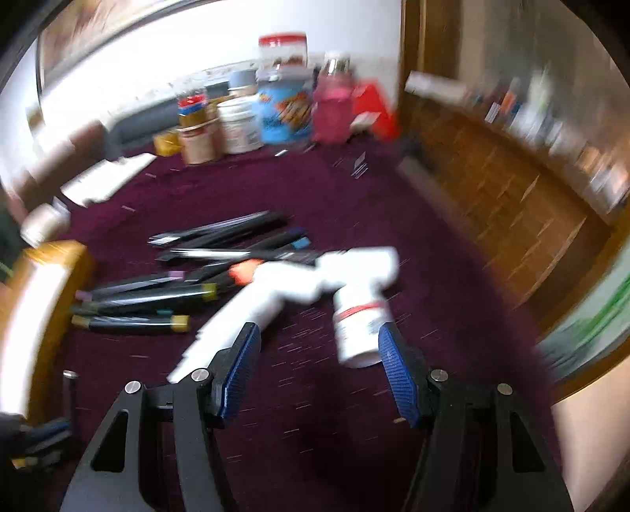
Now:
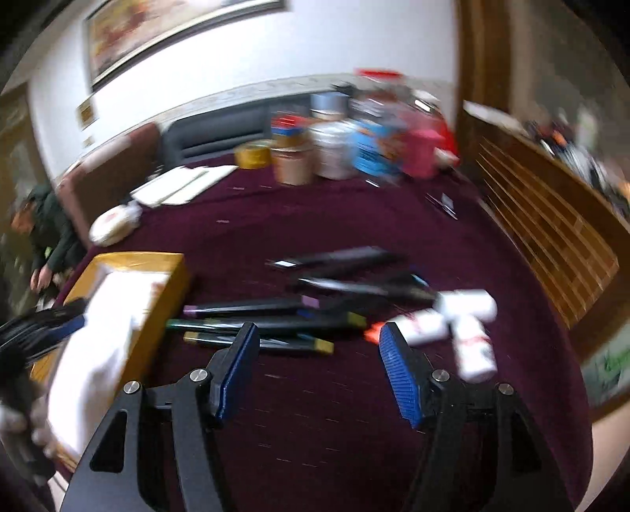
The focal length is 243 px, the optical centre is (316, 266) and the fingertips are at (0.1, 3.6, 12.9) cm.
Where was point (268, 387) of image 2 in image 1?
[135, 367]
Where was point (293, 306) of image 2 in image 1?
[162, 282]
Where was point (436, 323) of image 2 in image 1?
[304, 289]
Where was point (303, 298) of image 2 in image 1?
[170, 273]
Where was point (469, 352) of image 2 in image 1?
[353, 319]
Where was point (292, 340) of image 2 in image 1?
[152, 316]
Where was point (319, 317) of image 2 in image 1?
[177, 289]
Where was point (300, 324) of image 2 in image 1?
[158, 298]
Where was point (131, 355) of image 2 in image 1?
[41, 345]
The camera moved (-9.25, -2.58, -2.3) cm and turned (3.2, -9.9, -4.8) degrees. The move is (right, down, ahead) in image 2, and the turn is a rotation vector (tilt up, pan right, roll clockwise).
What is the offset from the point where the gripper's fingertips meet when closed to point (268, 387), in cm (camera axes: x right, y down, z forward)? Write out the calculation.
Match in image 1: (135, 367)
Lens distortion: too large to triangulate
Depth: about 19.9 cm
Right of the camera: about -4.4 cm
Down from the camera: about 11.1 cm
From the fingertips = (right, down, depth) - fingertips = (-4.4, 11.1, 19.9) - (0.1, 3.6, 12.9) = (-4.5, 7.5, 7.0) cm
Between the fingers? no
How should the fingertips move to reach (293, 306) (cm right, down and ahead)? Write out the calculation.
Match in image 1: (162, 282)
Lens distortion: too large to triangulate
Depth: about 24.6 cm
Right of the camera = (x - centre x) * depth / focal length = (293 - 316) * 24.6 / 243 = -2.3 cm
Down from the camera = (y - centre y) * depth / focal length = (306 - 266) * 24.6 / 243 = 4.0 cm
From the fingertips = (right, down, depth) - fingertips = (-2.3, 4.0, 24.6) - (0.1, 3.6, 12.9) = (-2.4, 0.4, 11.7) cm
Between the fingers? no
